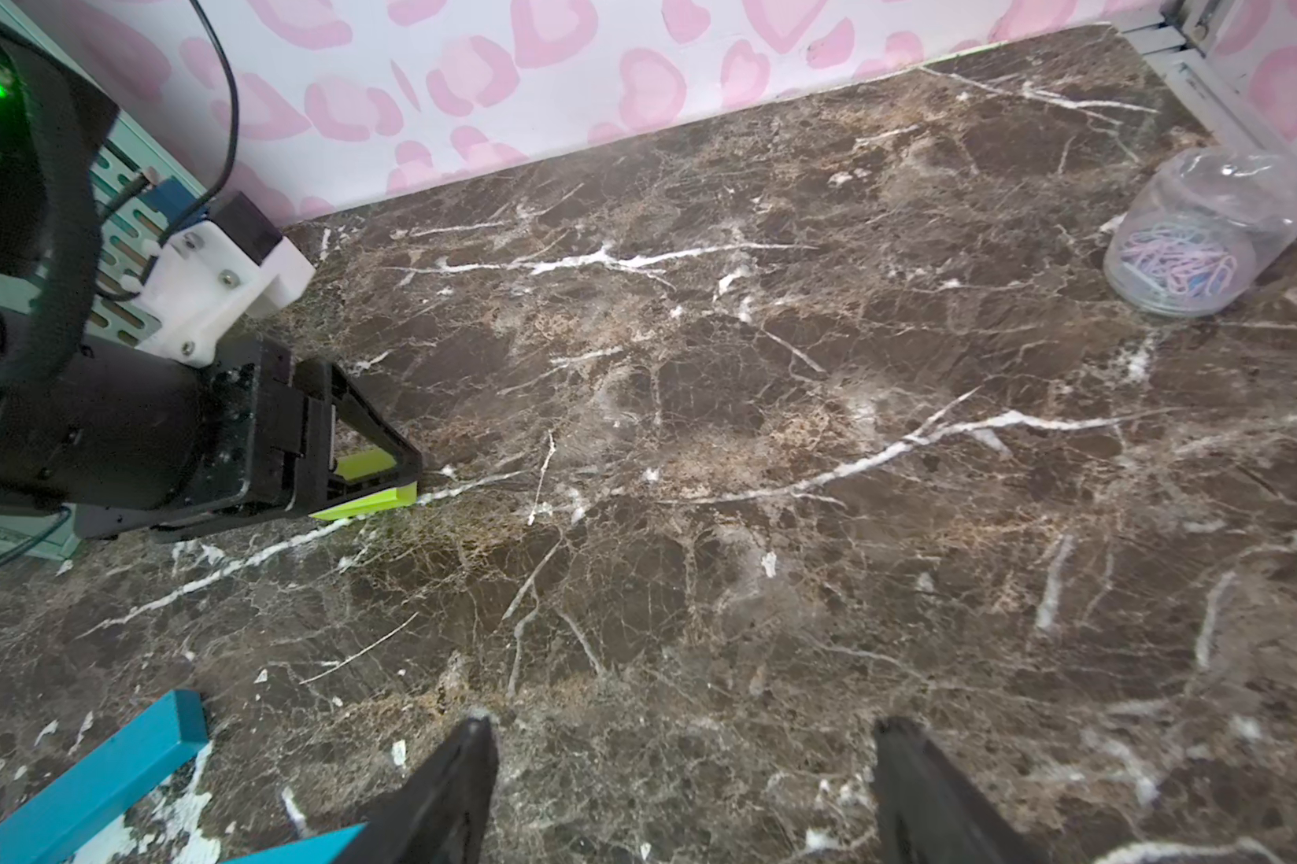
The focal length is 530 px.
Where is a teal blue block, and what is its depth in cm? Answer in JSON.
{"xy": [163, 738], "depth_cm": 25.6}
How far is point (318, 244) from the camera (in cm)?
44.8
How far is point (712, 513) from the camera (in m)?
0.268
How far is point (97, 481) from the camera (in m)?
0.185
